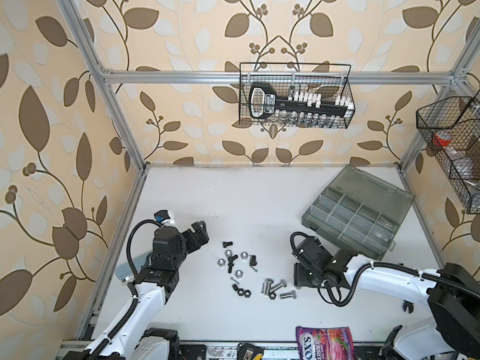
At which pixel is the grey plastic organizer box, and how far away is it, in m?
(360, 211), 1.059 m
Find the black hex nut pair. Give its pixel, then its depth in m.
(241, 292), 0.875 m
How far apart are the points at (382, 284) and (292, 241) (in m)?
0.244
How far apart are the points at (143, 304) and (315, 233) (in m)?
0.645
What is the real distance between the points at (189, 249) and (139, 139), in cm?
63.4
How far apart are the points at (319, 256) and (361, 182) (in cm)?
60.3
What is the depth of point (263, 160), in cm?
125.1
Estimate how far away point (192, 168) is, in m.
1.222
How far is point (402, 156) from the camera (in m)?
1.221
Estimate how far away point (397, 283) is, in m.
0.509
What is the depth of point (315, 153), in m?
1.219
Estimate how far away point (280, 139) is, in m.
1.162
